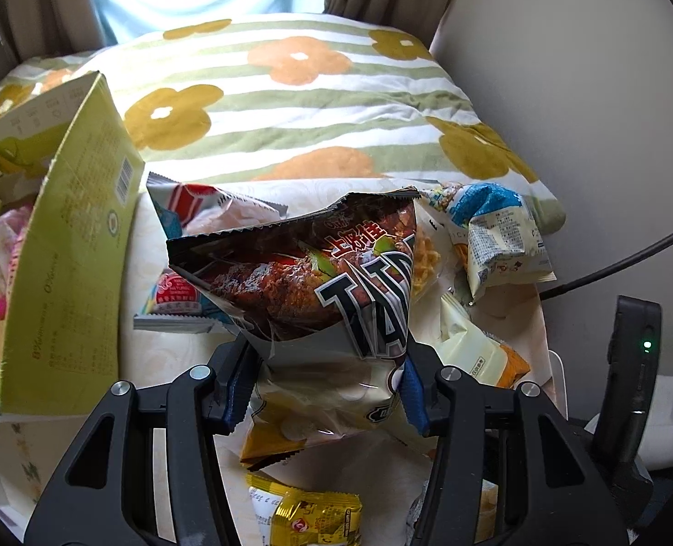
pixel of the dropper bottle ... not in the image
dark potato chip bag in view ... yes
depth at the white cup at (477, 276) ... not visible
